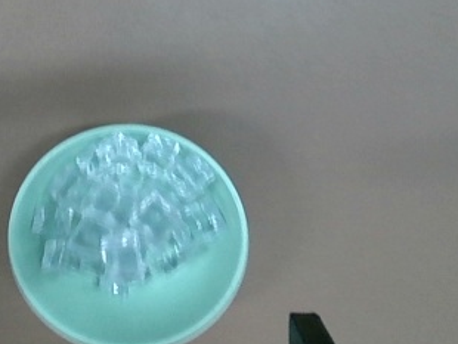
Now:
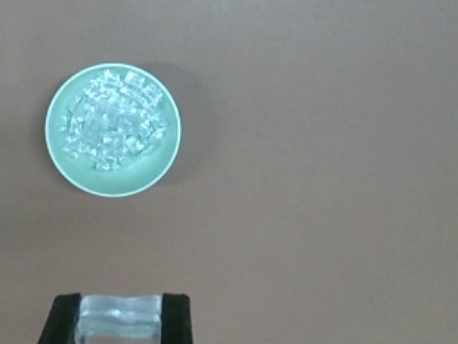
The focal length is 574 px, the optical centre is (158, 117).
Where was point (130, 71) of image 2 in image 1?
[154, 134]
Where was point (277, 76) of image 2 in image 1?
[399, 124]
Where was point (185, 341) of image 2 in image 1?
on the gripper
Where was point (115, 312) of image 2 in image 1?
moved
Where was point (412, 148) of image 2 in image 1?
out of view
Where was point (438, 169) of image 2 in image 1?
out of view
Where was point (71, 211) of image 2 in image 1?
out of view
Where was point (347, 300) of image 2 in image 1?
out of view
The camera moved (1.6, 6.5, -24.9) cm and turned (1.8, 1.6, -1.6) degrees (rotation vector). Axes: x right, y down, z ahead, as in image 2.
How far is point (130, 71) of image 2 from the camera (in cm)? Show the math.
In image 1: (154, 134)
Lens distortion: small
Without the rotation = (154, 134) rotated by (-1.8, -1.6, 1.6) degrees = (137, 152)
Disparity in y = 152 - 71 = 81 px
Pixels from centre = 152 - 117 = 35 px
Depth = (focal length * move down - pixels from centre * move ahead) / disparity = (574 * 6.5 - 35 * (-24.9)) / 81 = (3731 - (-871.5)) / 81 = 4602.5 / 81 = 56.8 cm
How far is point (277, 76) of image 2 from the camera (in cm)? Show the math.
In image 1: (399, 124)
Lens distortion: small
Without the rotation = (399, 124) rotated by (-1.8, -1.6, 1.6) degrees = (380, 148)
Disparity in x = 380 - 277 = 103 px
Pixels from centre = 380 - 158 = 222 px
Depth = (focal length * move right - pixels from centre * move ahead) / disparity = (574 * 1.6 - 222 * (-24.9)) / 103 = (918.4 - (-5527.8)) / 103 = 6446.2 / 103 = 62.6 cm
